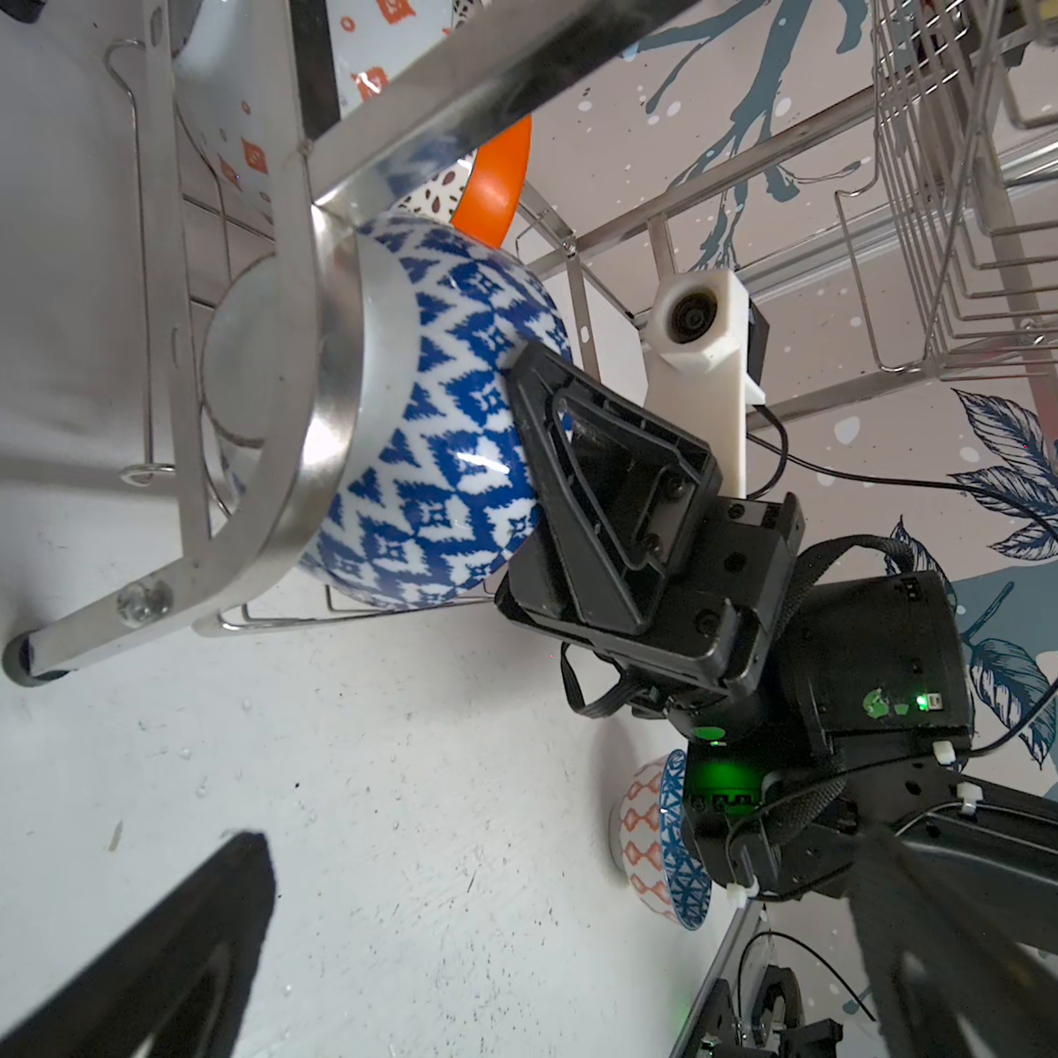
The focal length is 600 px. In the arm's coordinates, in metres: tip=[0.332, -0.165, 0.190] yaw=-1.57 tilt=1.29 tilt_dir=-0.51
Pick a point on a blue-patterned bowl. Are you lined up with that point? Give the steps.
Blue-patterned bowl: at (439, 439)
Where the gripper would land, going straight down: (24, 881)
Error right in the picture ≈ -0.008 m, after correcting for the viewing angle (in raw pixels, the point is right of the landing spot)
Error up in the picture ≈ 0.083 m
Picture right, in the arm's axes = (cos(yaw), sin(yaw)) = (cos(-1.57), sin(-1.57)) = (0.001, -1.000)
Picture up, in the arm's axes = (-sin(yaw), cos(yaw)) = (1.000, 0.001)
Move = error right × picture right + error up × picture up = -0.008 × (0.001, -1.000) + 0.083 × (1.000, 0.001) = (0.083, 0.008) m
Target = tip + move = (0.332, -0.165) + (0.083, 0.008) = (0.415, -0.157) m
Distance to move = √(0.083² + 0.008²) = 0.083 m
Lined up (within 0.02 m)? 0.083 ≥ 0.02, so no
